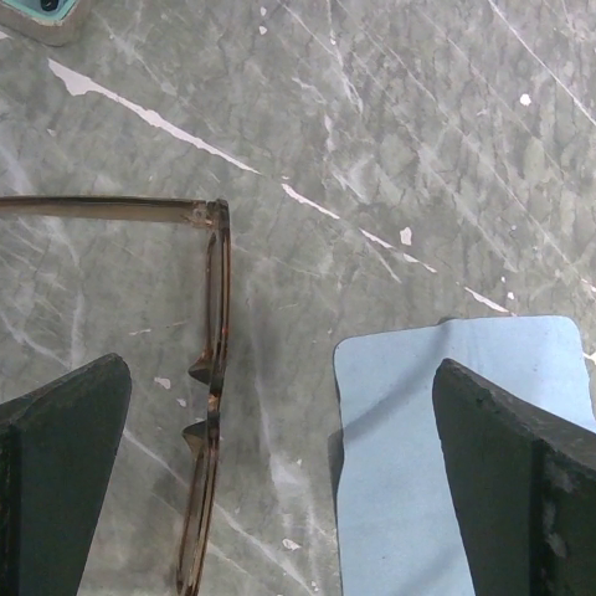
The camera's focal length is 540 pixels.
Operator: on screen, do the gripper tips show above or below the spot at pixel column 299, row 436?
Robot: above
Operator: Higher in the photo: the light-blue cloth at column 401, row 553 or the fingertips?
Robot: the fingertips
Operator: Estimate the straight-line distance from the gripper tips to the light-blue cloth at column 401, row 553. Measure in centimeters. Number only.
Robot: 12.5
